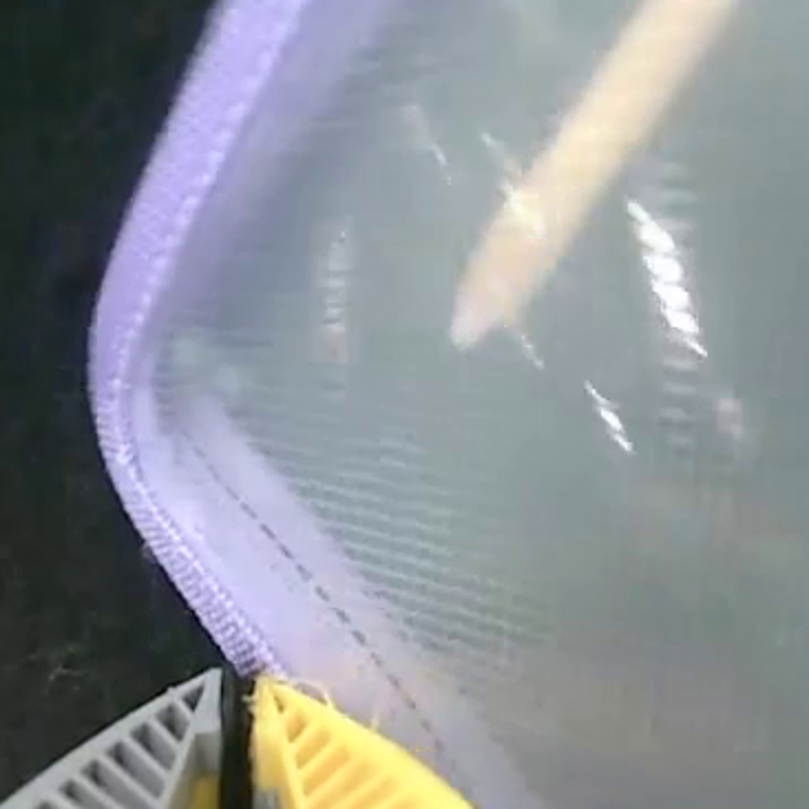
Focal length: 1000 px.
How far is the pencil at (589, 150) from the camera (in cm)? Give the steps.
Actual span ≈ 1.1 cm
Opposite edges: (557, 127), (620, 172)
Apparent span = √((620 - 557)² + (172 - 127)²) = 77 px
Distance from the camera = focal length × actual span / apparent span = 1000 × 1.1 / 77 = 14.3 cm
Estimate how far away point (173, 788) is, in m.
0.112
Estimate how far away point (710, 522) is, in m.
0.141
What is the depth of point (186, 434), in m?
0.143
